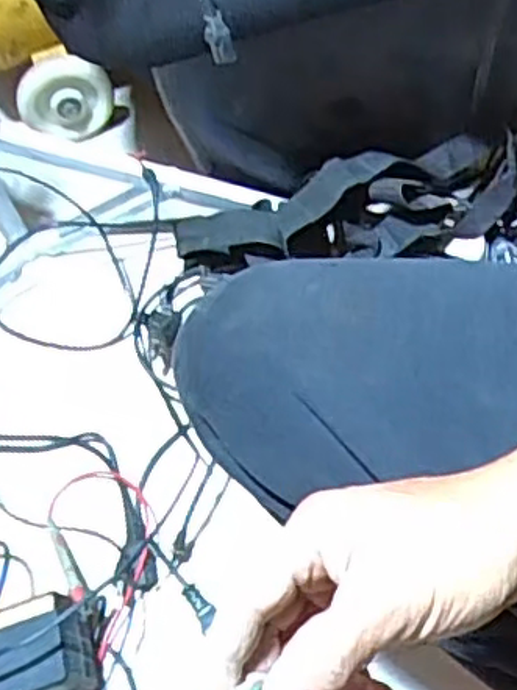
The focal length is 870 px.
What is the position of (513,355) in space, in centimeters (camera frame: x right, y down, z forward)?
(11.9, 0.5, 40.1)

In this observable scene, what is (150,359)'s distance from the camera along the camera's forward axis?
0.904 metres

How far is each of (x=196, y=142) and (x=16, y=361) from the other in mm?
300

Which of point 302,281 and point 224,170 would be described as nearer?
point 302,281

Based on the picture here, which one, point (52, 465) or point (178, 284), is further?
point (178, 284)

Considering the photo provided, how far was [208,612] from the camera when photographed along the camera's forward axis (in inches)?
30.39

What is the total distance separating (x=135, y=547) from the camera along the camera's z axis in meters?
0.815

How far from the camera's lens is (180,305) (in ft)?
3.118

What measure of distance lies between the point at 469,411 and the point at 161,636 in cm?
47.0

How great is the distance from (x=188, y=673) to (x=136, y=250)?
0.465 metres

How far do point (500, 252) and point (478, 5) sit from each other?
0.876ft

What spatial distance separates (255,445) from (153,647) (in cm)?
40.1

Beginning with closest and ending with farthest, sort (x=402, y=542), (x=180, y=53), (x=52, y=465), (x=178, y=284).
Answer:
(x=402, y=542) < (x=180, y=53) < (x=52, y=465) < (x=178, y=284)

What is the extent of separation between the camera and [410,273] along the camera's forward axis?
0.442 metres

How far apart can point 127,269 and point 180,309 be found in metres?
0.101

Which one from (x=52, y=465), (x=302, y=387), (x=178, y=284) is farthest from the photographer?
(x=178, y=284)

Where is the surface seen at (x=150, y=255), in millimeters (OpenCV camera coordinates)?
(-120, -100, 993)

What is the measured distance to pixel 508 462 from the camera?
1.123 ft

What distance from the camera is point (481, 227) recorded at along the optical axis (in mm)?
909

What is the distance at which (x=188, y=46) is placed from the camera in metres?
0.774

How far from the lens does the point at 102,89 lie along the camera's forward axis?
3.447 ft

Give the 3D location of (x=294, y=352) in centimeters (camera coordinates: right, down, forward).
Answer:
(1.8, 0.4, 43.8)

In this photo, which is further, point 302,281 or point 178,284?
point 178,284
